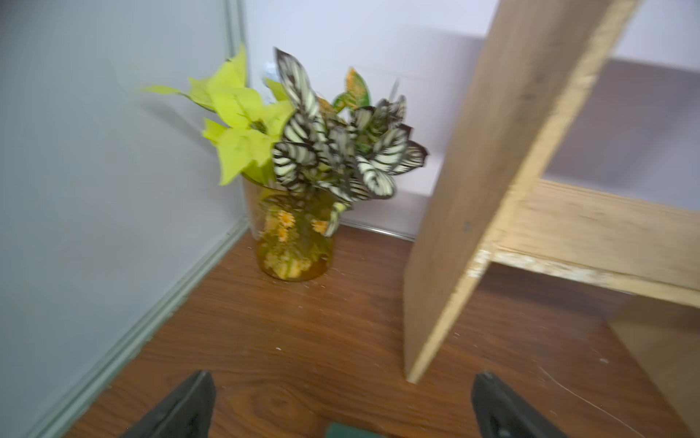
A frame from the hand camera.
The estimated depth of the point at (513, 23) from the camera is 212 millimetres.
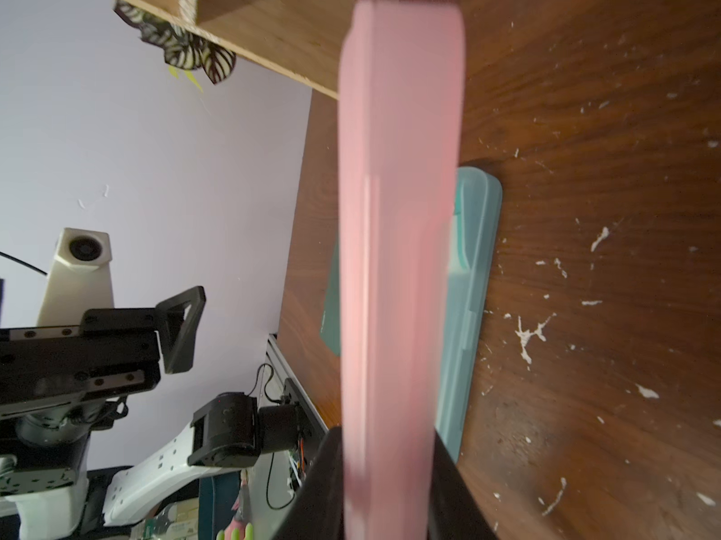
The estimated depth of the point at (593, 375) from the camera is 150 millimetres.
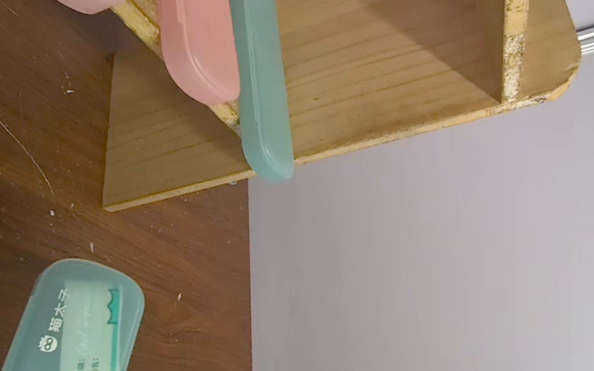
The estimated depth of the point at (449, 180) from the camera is 822 millimetres.
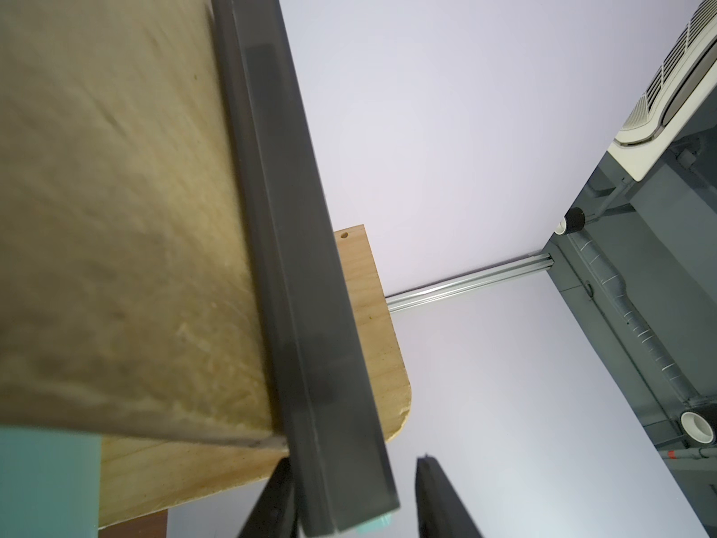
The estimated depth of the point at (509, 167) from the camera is 505 millimetres.
